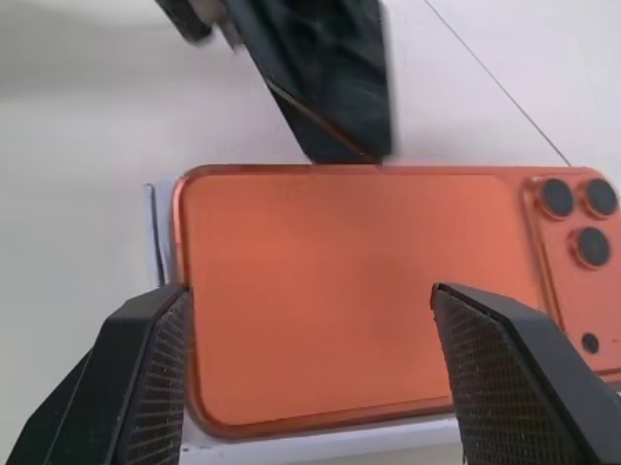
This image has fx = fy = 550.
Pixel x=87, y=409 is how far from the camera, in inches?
About 2.4 inches
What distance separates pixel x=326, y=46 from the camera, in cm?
About 13.3 centimeters
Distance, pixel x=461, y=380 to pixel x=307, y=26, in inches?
About 3.4 inches
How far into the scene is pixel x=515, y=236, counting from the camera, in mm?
About 191 millimeters
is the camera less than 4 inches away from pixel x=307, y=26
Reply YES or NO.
NO
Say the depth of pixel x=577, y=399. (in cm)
About 6.4 centimeters
